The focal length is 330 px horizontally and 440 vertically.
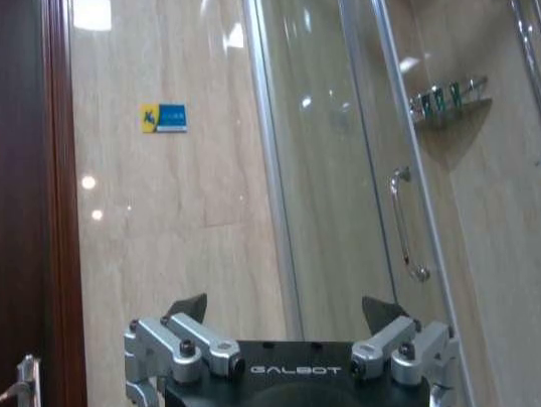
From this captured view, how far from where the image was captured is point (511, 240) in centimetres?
120.0

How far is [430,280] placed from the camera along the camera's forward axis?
1.985 ft

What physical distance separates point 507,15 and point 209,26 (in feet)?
3.384

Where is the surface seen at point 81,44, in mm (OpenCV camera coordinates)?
(-494, -311, 848)

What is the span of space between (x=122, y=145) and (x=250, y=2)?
54.2cm

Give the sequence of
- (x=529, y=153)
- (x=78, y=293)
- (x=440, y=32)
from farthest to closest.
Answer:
1. (x=440, y=32)
2. (x=529, y=153)
3. (x=78, y=293)

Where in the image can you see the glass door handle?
(401, 224)

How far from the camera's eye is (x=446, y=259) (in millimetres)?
1199

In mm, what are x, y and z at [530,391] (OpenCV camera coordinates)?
(912, 494, 1161)

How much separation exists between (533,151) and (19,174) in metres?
1.578

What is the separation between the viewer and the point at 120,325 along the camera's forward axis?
2.497 ft

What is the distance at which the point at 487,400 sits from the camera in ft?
3.811

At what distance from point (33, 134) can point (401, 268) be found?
0.925m

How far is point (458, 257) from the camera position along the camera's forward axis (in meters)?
1.237

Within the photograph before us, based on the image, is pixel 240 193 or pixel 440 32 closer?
pixel 240 193

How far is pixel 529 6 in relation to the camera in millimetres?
1081

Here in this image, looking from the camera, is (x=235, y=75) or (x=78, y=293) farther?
(x=235, y=75)

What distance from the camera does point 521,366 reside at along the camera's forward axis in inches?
46.47
